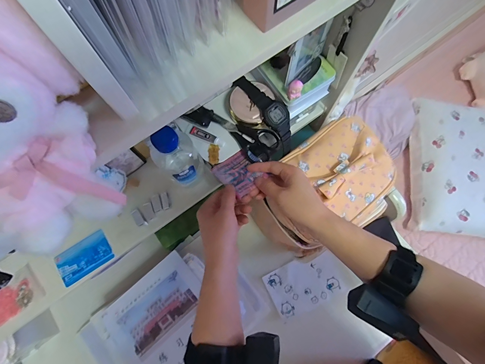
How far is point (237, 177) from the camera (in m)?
0.39
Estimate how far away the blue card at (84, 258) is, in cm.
42.3
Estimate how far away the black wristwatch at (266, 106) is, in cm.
41.0
